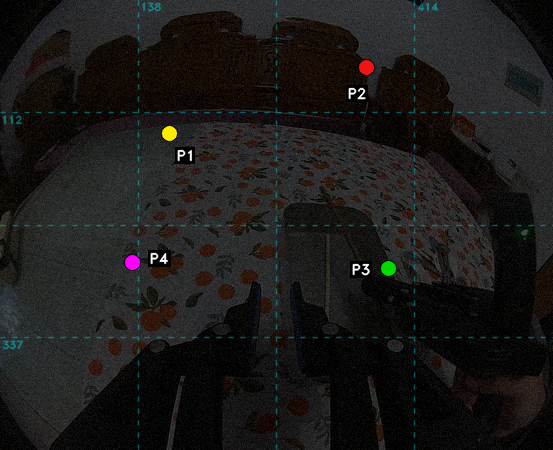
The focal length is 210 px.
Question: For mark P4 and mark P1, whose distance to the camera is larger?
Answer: Of mark P4 and mark P1, the camera is farther from mark P1.

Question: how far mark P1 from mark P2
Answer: The vector from mark P1 to mark P2 has a length of 1.226 metres.

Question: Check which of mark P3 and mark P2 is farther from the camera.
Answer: When mark P3 and mark P2 are compared by camera distance, the farther is mark P2.

